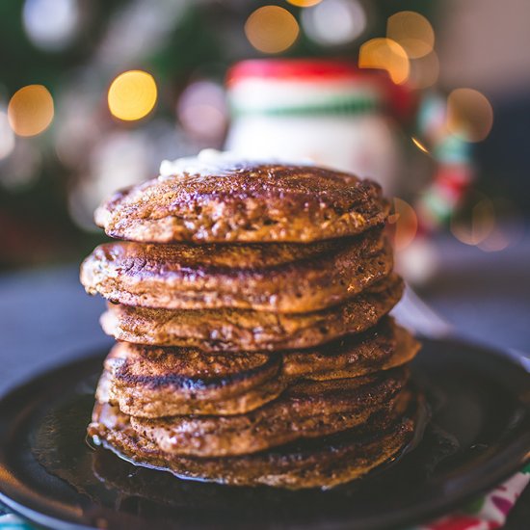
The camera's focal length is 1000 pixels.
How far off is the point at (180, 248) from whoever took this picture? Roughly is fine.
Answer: 349 mm
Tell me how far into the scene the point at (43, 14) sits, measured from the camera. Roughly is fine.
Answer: 753 mm
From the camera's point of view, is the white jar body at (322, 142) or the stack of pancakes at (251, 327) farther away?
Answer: the white jar body
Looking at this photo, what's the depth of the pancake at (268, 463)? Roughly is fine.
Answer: 338 mm
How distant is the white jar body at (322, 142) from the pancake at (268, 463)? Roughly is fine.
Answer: 257 mm
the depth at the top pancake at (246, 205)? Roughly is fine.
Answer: 339 mm
